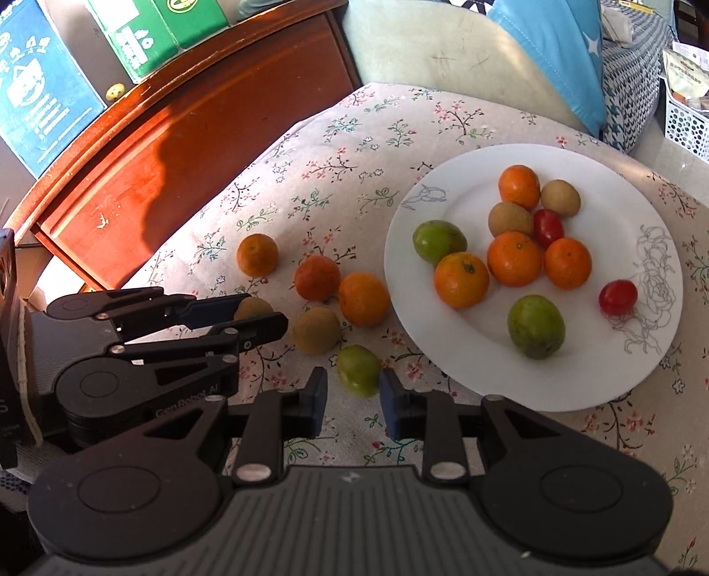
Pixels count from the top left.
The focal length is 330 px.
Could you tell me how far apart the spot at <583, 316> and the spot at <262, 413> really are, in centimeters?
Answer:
17.5 cm
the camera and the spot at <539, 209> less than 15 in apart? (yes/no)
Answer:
yes
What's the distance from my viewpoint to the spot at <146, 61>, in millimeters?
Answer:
217 mm
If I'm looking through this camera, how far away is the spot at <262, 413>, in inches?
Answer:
3.2 in
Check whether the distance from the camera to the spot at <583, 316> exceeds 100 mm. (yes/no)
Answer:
yes
